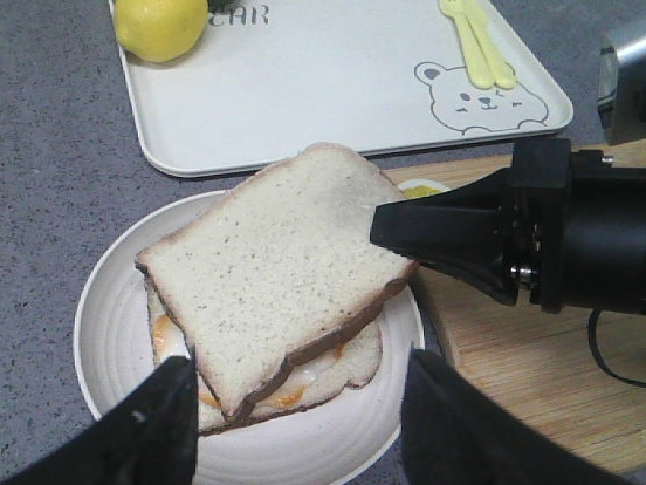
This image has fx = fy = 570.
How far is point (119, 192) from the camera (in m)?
0.400
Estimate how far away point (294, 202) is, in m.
0.307
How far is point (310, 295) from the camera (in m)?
0.281
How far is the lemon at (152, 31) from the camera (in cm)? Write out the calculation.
True size ≈ 6.9 cm
Opposite edges: (115, 31), (203, 31)
Size in the image = 203 − 115 = 88 px
Depth = focal length × true size / size in the image = 570 × 6.9 / 88 = 44.7 cm
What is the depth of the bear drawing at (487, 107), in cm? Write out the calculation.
True size ≈ 10.4 cm
Opposite edges: (430, 91), (544, 124)
Size in the image = √((544 − 430)² + (124 − 91)²) = 119 px
Depth = focal length × true size / size in the image = 570 × 10.4 / 119 = 49.8 cm
